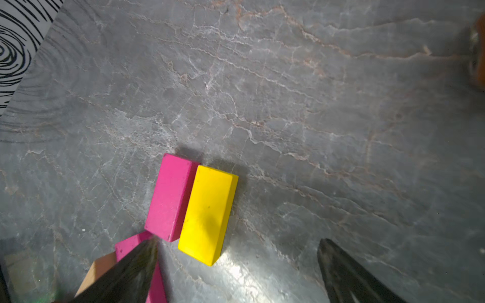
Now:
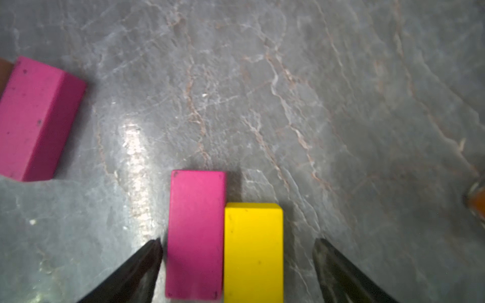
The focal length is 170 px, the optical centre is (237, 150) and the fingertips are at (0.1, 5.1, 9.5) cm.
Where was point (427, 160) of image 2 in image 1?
[407, 86]
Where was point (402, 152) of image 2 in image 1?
[380, 98]
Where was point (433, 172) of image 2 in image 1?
[422, 90]
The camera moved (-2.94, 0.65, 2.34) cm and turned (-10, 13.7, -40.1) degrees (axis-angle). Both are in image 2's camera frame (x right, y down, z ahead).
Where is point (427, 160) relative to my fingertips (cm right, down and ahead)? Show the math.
In image 1: (407, 86)
Lens distortion: small
Without the rotation = (407, 86) rotated by (10, -13.7, 40.1) degrees = (354, 163)
Parallax in x = 354 - 427 = -73 px
Pixels from centre = 354 - 237 = 117 px
Depth = (focal length * move right - pixels from centre * move ahead) / parallax = (170 * (-2.94) - 117 * 2.34) / (-73) = (-499.8 - 273.78) / (-73) = -773.58 / (-73) = 10.6 cm
Right of the camera = (x - centre x) * depth / focal length = (427 - 237) * 10.6 / 170 = 11.8 cm
Down from the camera = (y - centre y) * depth / focal length = (160 - 150) * 10.6 / 170 = 0.6 cm
From the fingertips = (right, down, depth) - fingertips = (11.8, 0.6, 10.6) - (0.1, 5.1, 9.5) = (11.7, -4.5, 1.1) cm
Between the fingers? no
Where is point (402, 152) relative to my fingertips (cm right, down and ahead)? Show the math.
In image 1: (380, 98)
Lens distortion: small
Without the rotation = (380, 98) rotated by (10, -13.7, 40.1) degrees = (334, 157)
Parallax in x = 334 - 402 = -68 px
Pixels from centre = 334 - 237 = 97 px
Depth = (focal length * move right - pixels from centre * move ahead) / parallax = (170 * (-2.94) - 97 * 2.34) / (-68) = (-499.8 - 226.98) / (-68) = -726.78 / (-68) = 10.7 cm
Right of the camera = (x - centre x) * depth / focal length = (402 - 237) * 10.7 / 170 = 10.4 cm
Down from the camera = (y - centre y) * depth / focal length = (152 - 150) * 10.7 / 170 = 0.1 cm
From the fingertips = (right, down, depth) - fingertips = (10.4, 0.1, 10.7) - (0.1, 5.1, 9.5) = (10.3, -5.0, 1.2) cm
Between the fingers? no
